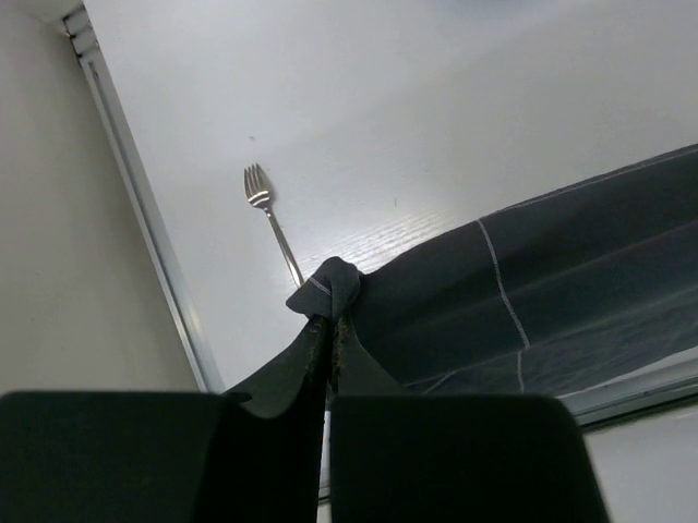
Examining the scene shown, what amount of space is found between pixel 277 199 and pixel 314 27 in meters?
0.21

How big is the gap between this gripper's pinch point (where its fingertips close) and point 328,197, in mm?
376

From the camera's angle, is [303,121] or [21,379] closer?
[21,379]

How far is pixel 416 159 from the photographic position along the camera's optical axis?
488mm

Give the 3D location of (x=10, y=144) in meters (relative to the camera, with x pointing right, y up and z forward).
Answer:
(-0.365, 0.131, 0.456)

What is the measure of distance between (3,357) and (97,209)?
9.01 inches

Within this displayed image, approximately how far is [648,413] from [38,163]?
72.5 cm

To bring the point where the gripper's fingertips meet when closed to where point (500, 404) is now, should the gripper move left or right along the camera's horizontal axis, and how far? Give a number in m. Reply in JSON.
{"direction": "right", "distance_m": 0.018}

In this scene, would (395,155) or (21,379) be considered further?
(395,155)

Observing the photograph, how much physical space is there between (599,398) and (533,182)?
246mm

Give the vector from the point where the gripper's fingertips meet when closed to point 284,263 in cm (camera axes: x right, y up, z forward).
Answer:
(-7.4, 2.0, 37.7)

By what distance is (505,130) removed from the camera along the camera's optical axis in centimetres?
46.7

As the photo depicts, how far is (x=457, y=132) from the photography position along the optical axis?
0.48 metres

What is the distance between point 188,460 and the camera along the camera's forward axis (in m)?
0.03

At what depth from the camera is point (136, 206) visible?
0.58 m

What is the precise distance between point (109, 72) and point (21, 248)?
28.0cm

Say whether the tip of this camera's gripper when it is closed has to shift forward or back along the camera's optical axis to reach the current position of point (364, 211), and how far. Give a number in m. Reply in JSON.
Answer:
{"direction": "forward", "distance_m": 0.354}

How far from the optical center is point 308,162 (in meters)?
0.52

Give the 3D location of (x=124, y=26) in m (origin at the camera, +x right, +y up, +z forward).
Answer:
(-0.295, 0.314, 0.557)

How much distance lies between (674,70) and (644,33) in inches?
1.93

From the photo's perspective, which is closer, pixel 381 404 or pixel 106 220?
pixel 381 404

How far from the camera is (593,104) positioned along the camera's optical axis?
44.7 centimetres

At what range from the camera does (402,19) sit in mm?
484

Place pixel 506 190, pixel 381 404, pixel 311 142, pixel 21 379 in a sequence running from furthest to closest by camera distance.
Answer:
1. pixel 311 142
2. pixel 506 190
3. pixel 21 379
4. pixel 381 404

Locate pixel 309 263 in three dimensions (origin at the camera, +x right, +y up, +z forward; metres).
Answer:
(-0.048, 0.003, 0.520)

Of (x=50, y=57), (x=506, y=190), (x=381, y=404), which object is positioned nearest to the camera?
(x=381, y=404)

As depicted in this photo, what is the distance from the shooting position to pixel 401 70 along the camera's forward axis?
48.7 cm
